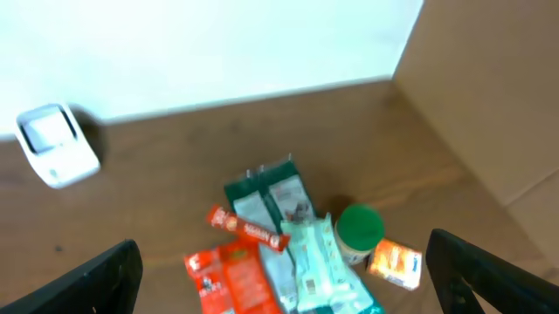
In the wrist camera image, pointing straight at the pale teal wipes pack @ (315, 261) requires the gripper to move down.
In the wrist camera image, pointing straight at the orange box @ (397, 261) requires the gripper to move down.
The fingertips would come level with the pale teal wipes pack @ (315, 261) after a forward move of 0.247 m.
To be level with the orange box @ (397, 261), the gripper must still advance 0.262 m.
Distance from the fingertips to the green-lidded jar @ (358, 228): 0.349 m.
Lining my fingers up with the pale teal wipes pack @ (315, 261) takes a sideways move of 0.056 m to the right.
